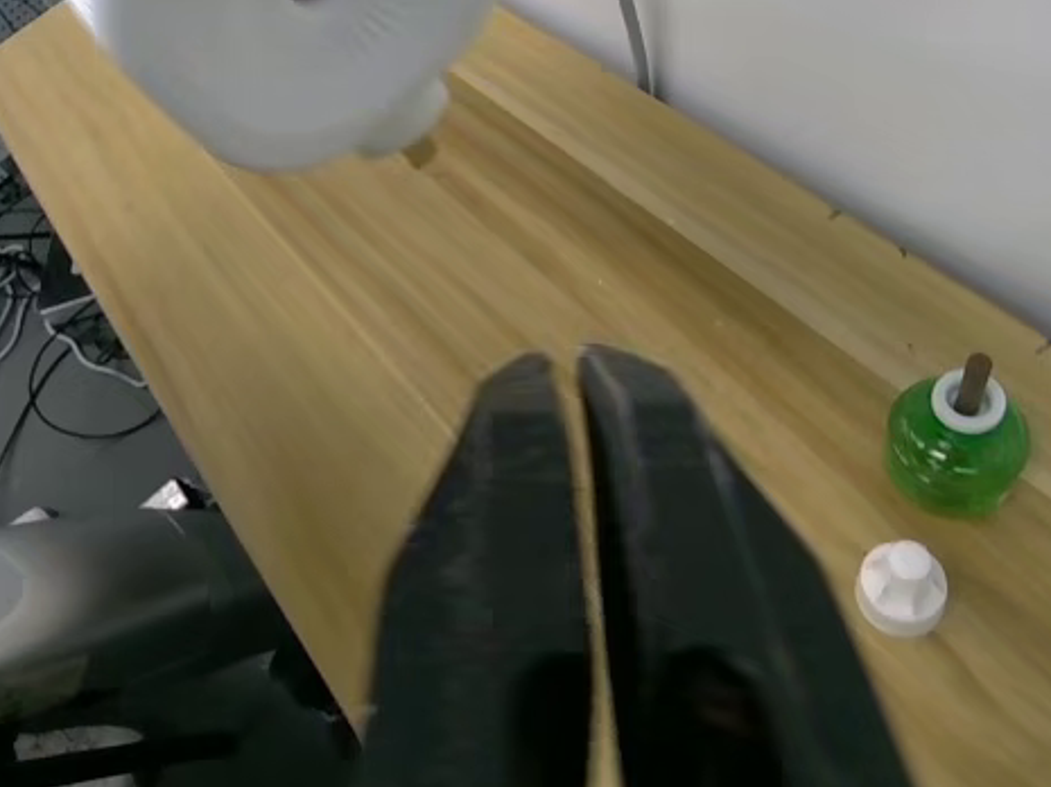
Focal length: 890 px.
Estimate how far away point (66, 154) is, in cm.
55.4
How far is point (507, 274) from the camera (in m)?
0.41
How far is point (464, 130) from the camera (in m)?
0.47
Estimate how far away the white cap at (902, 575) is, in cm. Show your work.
Physical size ≈ 3.1 cm
Edge pixels: (902, 541), (902, 636)
Size in the image = 636 - 541 = 95 px
Depth = focal length × physical size / size in the image = 890 × 3.1 / 95 = 29.0 cm
